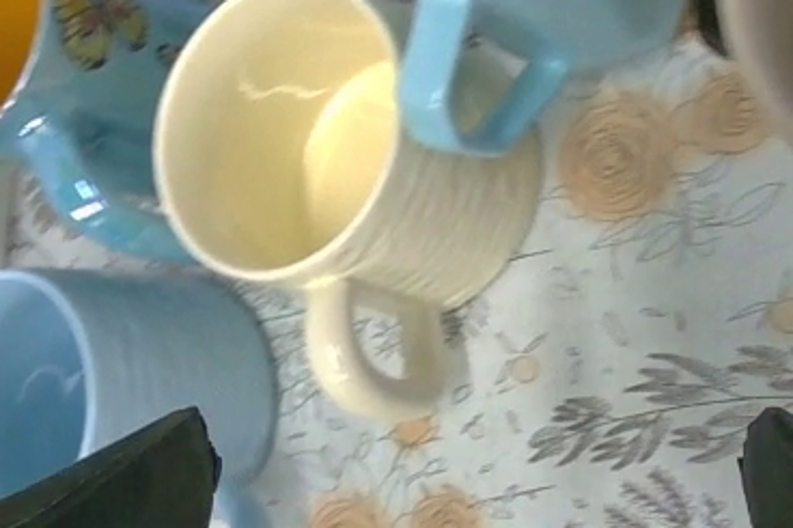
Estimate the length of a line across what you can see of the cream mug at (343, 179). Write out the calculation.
True size ≈ 12.0 cm
Edges: (194, 35), (466, 298)
Apparent size = √((466 - 194)² + (298 - 35)²) = 378 px
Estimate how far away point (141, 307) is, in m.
0.324
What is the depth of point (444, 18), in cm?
22.8
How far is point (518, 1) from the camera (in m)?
0.232
